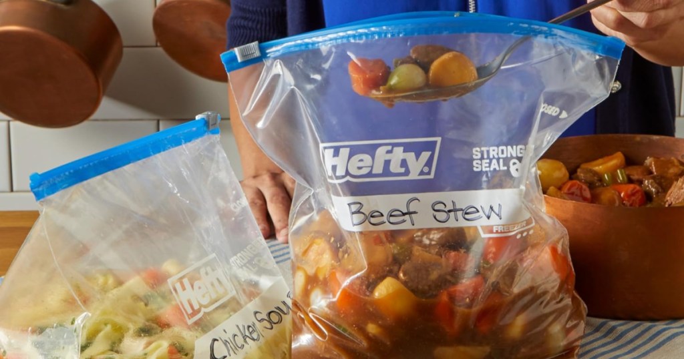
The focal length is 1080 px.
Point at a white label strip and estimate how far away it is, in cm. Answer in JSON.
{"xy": [431, 209], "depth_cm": 70.9}
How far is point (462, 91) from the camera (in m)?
0.71
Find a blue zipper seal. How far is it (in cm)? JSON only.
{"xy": [421, 28], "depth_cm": 69.8}
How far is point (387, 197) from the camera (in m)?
0.71
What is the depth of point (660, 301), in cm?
80.3
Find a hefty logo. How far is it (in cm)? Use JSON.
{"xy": [381, 159], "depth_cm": 70.9}
